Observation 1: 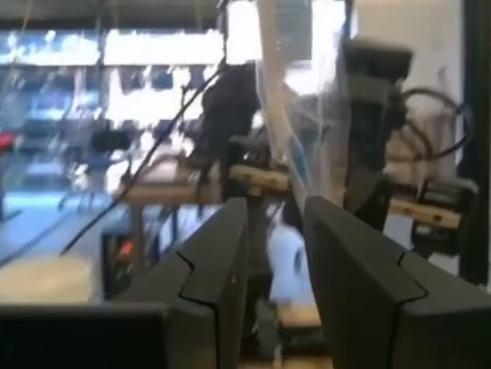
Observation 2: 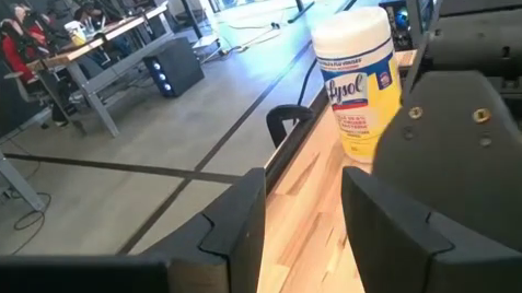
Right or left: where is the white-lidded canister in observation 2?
right

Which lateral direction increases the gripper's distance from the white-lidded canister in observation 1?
right

